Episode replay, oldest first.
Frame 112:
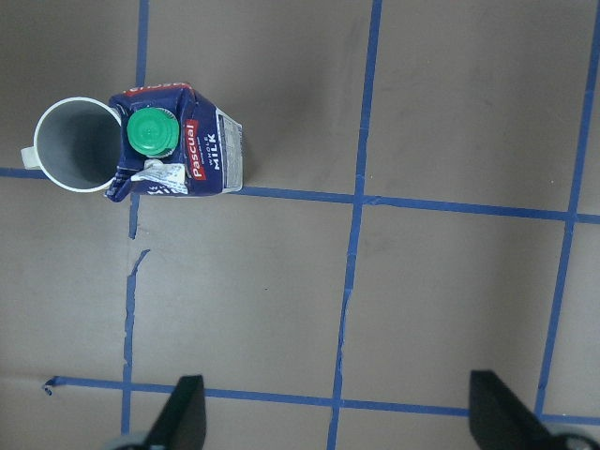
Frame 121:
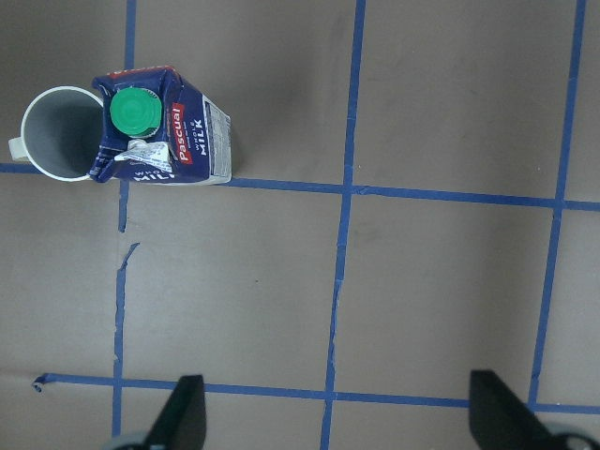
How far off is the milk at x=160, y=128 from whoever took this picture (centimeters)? 28
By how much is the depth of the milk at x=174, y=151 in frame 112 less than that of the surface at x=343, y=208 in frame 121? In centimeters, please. 20
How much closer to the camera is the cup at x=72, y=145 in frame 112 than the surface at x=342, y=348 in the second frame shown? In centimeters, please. 7
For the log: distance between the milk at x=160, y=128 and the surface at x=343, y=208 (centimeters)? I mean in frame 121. 25
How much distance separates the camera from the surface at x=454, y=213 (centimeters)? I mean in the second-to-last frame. 48
